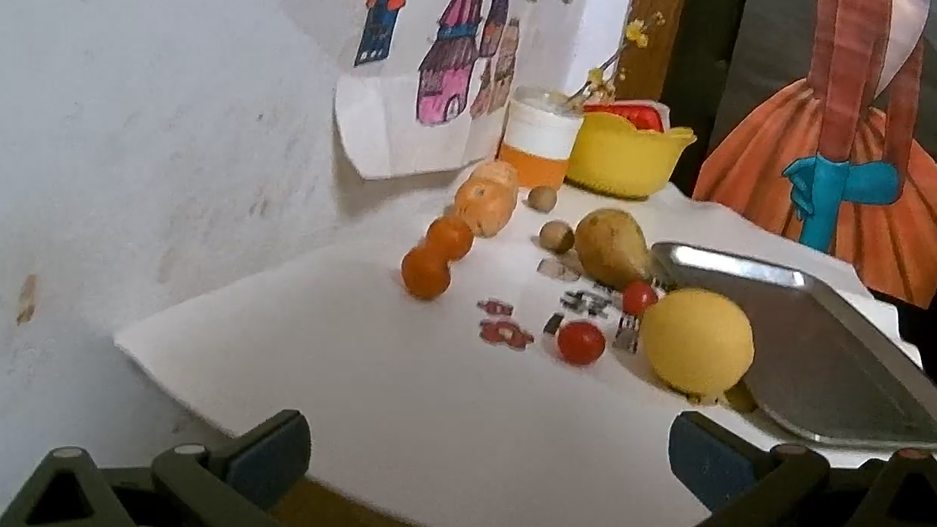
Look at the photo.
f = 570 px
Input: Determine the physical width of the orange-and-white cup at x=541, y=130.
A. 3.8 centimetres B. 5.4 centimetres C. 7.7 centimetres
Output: C.
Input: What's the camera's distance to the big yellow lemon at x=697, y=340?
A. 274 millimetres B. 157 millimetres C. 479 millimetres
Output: A.
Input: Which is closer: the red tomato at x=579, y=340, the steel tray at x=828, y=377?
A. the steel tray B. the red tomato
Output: B.
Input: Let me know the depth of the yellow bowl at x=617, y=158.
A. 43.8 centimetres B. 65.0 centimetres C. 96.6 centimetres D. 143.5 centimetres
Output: B.
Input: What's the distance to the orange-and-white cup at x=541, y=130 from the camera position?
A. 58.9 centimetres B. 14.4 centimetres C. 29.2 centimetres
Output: A.
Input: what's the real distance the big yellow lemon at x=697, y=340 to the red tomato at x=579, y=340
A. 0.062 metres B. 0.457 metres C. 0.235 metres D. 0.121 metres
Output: A.
